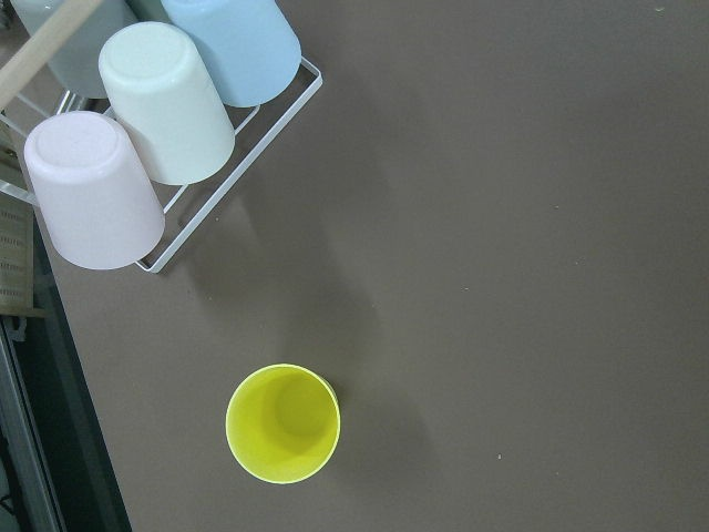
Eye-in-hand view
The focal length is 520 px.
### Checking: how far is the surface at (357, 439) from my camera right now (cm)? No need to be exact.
41 cm

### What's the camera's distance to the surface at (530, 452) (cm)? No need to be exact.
40 cm

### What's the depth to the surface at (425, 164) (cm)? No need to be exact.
44 cm

